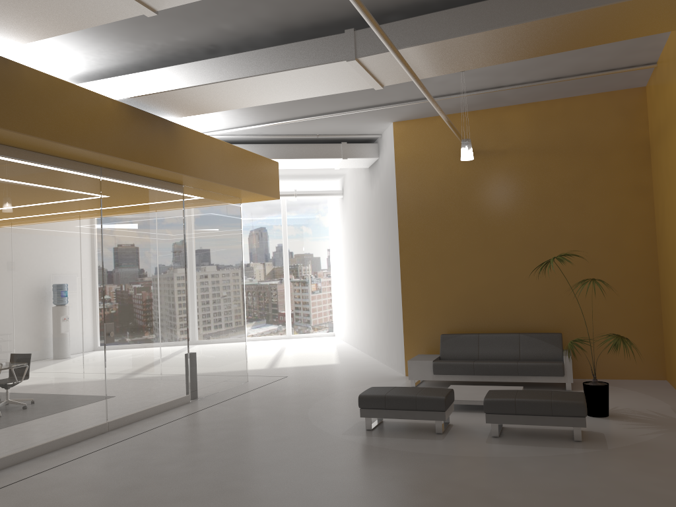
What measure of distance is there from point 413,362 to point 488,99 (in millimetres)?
4342

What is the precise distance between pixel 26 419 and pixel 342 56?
198 inches

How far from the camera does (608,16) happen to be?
5.46 metres

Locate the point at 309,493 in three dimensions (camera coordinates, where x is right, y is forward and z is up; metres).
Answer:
(-0.23, 4.78, -1.96)

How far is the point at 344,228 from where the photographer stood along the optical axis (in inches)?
618

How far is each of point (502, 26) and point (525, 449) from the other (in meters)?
4.07

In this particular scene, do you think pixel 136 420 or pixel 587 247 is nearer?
pixel 136 420

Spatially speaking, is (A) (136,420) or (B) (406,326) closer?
(A) (136,420)

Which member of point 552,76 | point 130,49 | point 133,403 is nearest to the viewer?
point 130,49

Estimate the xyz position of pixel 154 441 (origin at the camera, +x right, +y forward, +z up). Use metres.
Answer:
(-2.08, 6.64, -2.13)

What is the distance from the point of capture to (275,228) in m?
18.1

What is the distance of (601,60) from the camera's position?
7.82m

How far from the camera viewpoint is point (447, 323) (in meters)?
10.0

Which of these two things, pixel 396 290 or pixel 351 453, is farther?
pixel 396 290

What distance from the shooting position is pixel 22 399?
20.0 feet

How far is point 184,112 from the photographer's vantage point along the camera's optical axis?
25.5 ft

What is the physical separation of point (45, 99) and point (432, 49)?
398cm

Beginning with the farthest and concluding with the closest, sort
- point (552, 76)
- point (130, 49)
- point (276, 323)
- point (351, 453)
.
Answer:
point (276, 323)
point (552, 76)
point (130, 49)
point (351, 453)

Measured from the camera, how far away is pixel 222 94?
7.06 m

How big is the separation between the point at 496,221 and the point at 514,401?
14.1 ft

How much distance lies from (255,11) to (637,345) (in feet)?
24.0

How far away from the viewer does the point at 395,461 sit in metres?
5.53

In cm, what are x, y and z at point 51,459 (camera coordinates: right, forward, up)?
(-299, 611, -215)
